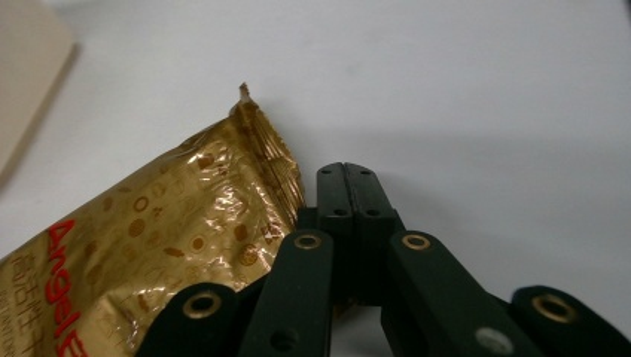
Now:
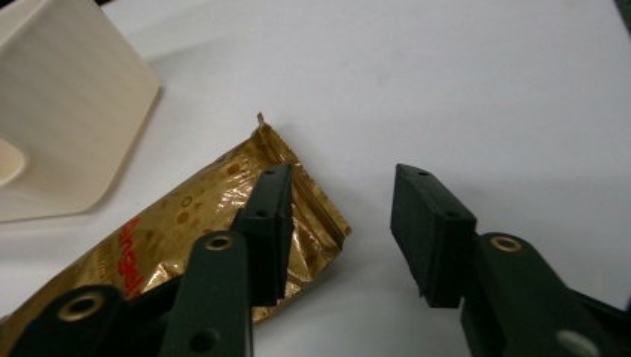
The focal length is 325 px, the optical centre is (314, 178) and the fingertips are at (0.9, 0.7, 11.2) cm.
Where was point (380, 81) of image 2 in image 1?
[348, 70]
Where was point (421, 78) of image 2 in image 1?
[397, 71]
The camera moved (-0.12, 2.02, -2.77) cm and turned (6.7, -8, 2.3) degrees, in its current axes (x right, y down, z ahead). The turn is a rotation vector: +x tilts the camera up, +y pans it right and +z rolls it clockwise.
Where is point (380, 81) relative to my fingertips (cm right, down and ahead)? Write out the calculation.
In image 1: (348, 70)
Lens distortion: small
Corrected for the turn = (348, 70) rotated by (-6.7, 8, -2.3) degrees = (389, 107)
Disparity in y = 107 − 81 = 26 px
Pixels from centre = 107 − 178 = -71 px
Depth = (focal length × move down − pixels from centre × move ahead) / disparity = (325 × 2.02 − (-71) × (-2.77)) / 26 = (656.5 − 196.67) / 26 = 459.83 / 26 = 17.7 cm
Right of the camera = (x − centre x) × depth / focal length = (380 − 314) × 17.7 / 325 = 3.6 cm
Down from the camera = (y − centre y) × depth / focal length = (81 − 178) × 17.7 / 325 = -5.3 cm
Offset = (right, down, depth) − fingertips = (3.6, -5.3, 17.7) − (0.9, 0.7, 11.2) = (2.7, -6.0, 6.5) cm
Would the fingertips close on that exact spot? no
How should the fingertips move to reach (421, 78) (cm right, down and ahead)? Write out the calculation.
In image 1: (397, 71)
Lens distortion: small
Corrected for the turn = (397, 71) rotated by (-6.7, 8, -2.3) degrees = (440, 104)
Disparity in y = 104 − 78 = 26 px
Pixels from centre = 104 − 178 = -74 px
Depth = (focal length × move down − pixels from centre × move ahead) / disparity = (325 × 2.02 − (-74) × (-2.77)) / 26 = (656.5 − 204.98) / 26 = 451.52 / 26 = 17.4 cm
Right of the camera = (x − centre x) × depth / focal length = (421 − 314) × 17.4 / 325 = 5.7 cm
Down from the camera = (y − centre y) × depth / focal length = (78 − 178) × 17.4 / 325 = -5.4 cm
Offset = (right, down, depth) − fingertips = (5.7, -5.4, 17.4) − (0.9, 0.7, 11.2) = (4.8, -6.1, 6.2) cm
Would the fingertips close on that exact spot? no
